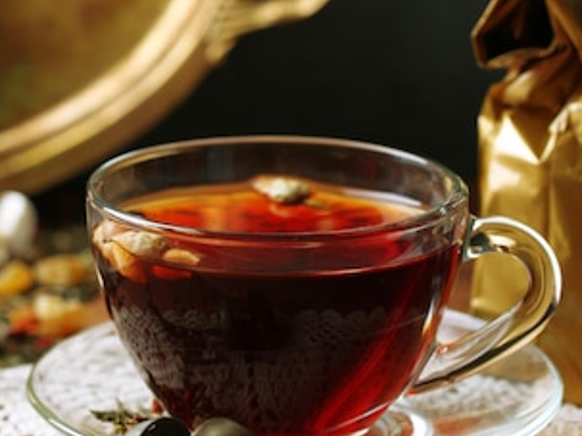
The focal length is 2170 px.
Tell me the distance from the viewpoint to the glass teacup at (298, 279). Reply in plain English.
Its depth is about 0.526 metres.
